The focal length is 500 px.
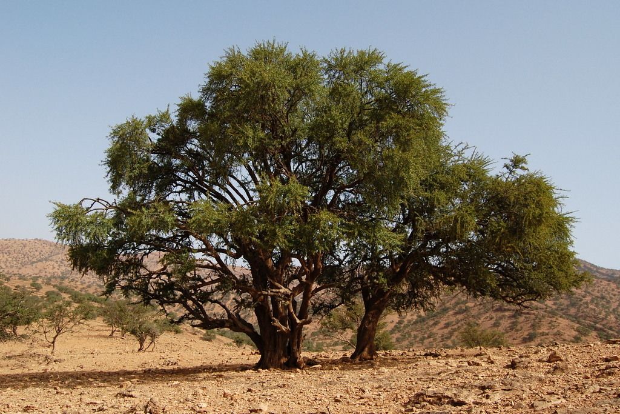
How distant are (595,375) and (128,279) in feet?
40.0

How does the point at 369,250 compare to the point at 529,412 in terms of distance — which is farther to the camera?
the point at 369,250

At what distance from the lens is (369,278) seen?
17.3 meters

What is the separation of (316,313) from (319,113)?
8926 mm

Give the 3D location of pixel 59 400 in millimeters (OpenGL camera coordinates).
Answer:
(-4974, -3840, -9891)

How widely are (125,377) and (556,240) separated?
46.8 ft

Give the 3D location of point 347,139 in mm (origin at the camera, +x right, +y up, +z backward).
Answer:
(1050, 1895, -14070)

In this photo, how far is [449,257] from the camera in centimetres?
1616

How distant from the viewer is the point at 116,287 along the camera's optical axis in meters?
15.1

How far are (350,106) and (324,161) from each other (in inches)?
71.3

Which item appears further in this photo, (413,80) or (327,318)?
(327,318)

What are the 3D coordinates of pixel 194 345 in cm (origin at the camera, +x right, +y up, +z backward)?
(-873, -1040, -3759)

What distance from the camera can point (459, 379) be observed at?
9.61 meters

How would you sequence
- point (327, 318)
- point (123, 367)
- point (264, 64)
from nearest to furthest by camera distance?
1. point (264, 64)
2. point (123, 367)
3. point (327, 318)

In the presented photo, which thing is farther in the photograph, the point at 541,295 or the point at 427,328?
the point at 427,328

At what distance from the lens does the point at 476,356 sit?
16.2 m

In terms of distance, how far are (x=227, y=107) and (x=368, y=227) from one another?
5467 millimetres

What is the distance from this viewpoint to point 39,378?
15.0 meters

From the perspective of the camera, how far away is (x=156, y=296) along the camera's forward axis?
599 inches

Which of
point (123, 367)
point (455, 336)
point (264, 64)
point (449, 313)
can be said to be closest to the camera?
point (264, 64)

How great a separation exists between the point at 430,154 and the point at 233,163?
5.84 m

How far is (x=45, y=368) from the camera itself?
65.2ft

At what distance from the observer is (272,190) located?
41.5ft
